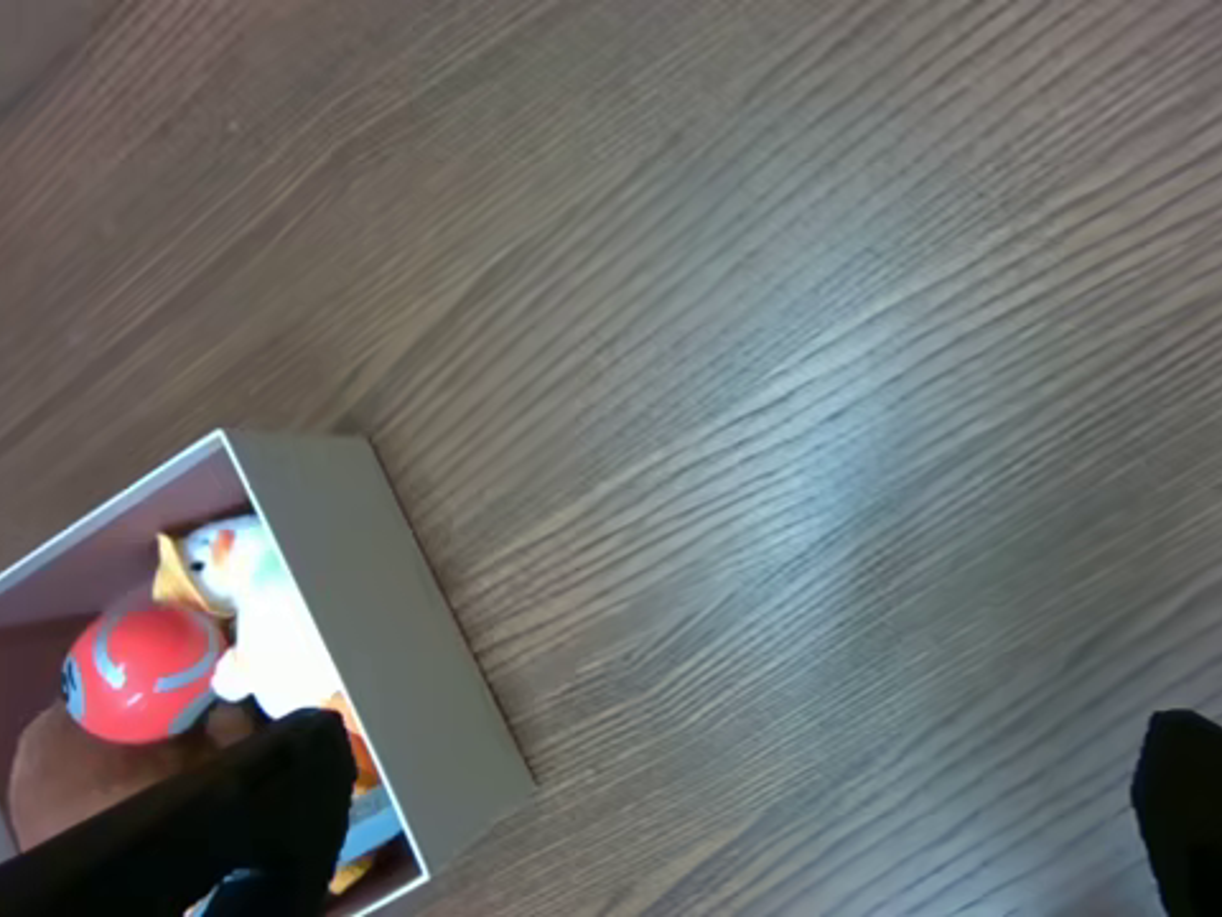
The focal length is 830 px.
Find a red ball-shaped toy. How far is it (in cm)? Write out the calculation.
Location: (141, 661)
Edge pixels: (143, 607), (143, 742)
Span in pixels = 742 − 607 = 135 px
True span ≈ 5.7 cm
Depth = focal length × true span ÷ span in pixels = 830 × 5.7 ÷ 135 = 35.0 cm
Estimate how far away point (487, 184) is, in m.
0.40
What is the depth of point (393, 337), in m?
0.41
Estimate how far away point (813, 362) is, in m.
0.37
